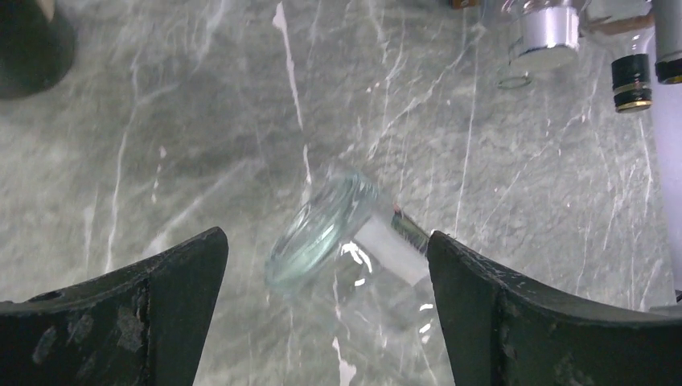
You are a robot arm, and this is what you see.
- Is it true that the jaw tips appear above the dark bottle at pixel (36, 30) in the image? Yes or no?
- No.
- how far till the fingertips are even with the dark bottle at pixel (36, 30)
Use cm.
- 7.5 cm in the pointing direction.
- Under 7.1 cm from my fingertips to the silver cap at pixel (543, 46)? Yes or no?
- No.
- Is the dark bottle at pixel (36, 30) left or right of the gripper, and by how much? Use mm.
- It's 133 mm to the left.
